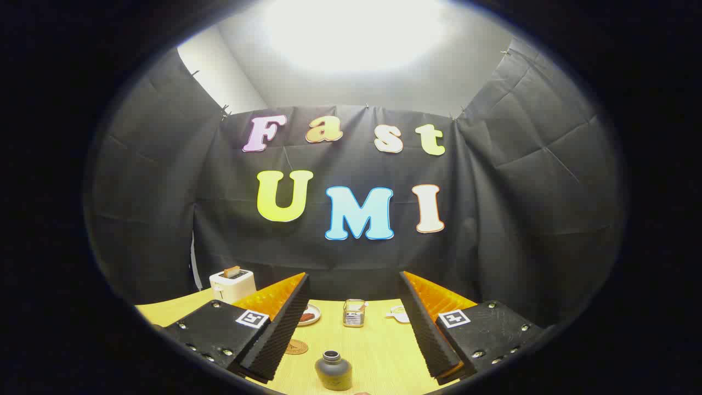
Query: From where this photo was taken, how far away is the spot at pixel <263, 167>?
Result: It's roughly 928 mm from the lens.
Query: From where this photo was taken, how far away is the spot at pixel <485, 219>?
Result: It's roughly 704 mm from the lens.
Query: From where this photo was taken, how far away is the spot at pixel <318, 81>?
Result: It's roughly 1810 mm from the lens.
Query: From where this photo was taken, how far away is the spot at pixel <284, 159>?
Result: It's roughly 939 mm from the lens.
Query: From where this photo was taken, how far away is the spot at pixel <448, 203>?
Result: It's roughly 874 mm from the lens.
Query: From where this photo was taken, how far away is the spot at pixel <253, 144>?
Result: It's roughly 977 mm from the lens.
